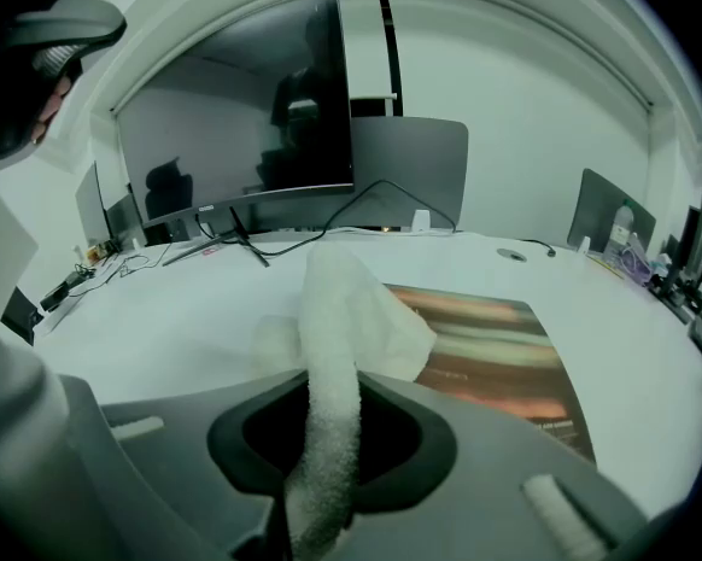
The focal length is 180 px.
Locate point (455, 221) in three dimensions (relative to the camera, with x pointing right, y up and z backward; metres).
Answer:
(0.223, 0.126, -0.352)

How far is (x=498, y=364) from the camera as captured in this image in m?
0.109

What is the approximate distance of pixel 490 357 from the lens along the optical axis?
0.115m

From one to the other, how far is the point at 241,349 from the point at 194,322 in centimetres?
8.3

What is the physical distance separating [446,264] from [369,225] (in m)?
0.188

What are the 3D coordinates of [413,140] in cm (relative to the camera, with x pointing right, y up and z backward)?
(11.7, 25.9, -28.2)

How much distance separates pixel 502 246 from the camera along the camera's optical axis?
32.2cm

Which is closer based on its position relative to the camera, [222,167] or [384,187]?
[222,167]

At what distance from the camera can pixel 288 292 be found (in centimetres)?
20.8

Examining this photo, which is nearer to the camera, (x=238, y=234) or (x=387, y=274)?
(x=387, y=274)

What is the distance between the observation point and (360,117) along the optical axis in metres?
0.271

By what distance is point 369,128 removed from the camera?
27.9 cm

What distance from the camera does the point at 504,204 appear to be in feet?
1.545

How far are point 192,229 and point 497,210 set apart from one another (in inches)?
37.80

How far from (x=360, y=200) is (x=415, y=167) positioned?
12.7 cm

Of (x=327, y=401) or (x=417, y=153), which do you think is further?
(x=417, y=153)

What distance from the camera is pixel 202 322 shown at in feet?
0.527

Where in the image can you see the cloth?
[339,328]
